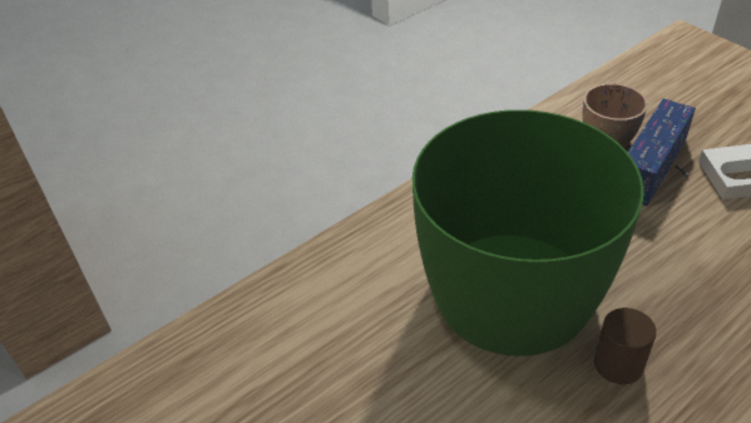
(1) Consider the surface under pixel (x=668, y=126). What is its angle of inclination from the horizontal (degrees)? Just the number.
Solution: 0
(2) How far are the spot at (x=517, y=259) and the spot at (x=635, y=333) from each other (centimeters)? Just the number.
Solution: 17.5
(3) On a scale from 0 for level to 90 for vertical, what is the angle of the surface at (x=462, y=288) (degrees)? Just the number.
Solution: 85
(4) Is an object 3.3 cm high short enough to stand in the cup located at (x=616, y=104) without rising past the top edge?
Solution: yes
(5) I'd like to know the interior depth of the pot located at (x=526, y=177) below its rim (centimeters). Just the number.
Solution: 17.9
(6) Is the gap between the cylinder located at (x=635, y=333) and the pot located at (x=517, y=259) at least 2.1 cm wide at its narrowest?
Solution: no
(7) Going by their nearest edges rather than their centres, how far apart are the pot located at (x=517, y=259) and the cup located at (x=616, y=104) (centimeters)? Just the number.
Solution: 17.8
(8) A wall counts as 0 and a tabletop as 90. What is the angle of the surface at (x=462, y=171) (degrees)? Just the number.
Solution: 5
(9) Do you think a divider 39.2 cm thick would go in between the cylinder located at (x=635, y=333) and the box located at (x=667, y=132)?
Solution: no
